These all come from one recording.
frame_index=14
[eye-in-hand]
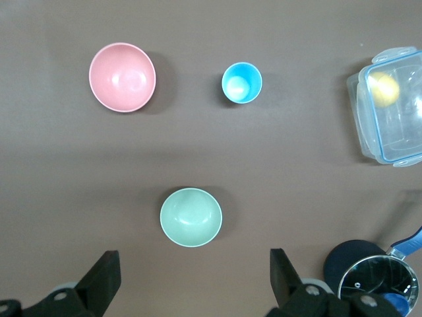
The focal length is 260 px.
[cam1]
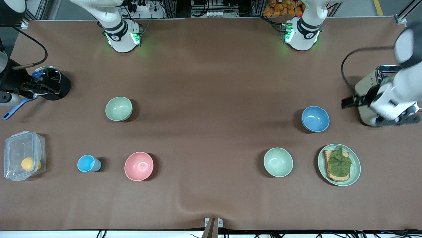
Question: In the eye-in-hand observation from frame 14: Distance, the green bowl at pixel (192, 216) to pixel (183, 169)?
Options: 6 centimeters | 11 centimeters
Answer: 11 centimeters

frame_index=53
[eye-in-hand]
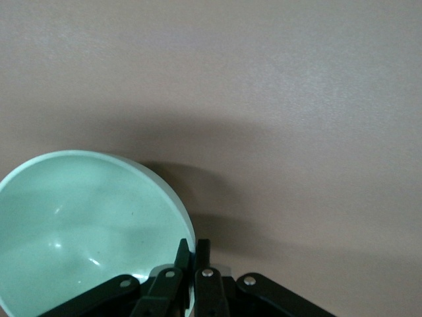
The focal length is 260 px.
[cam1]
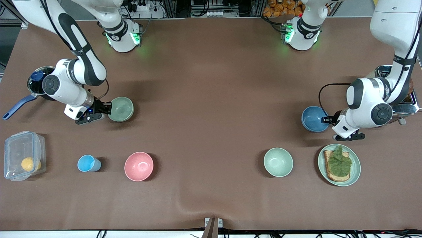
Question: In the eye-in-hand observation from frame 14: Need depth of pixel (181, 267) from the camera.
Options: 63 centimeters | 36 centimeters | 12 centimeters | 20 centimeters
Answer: 63 centimeters

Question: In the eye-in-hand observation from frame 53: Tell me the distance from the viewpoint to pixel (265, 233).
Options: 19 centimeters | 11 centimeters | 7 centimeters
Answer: 19 centimeters

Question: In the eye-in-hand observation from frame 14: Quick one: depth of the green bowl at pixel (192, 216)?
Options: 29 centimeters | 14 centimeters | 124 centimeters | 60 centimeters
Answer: 60 centimeters

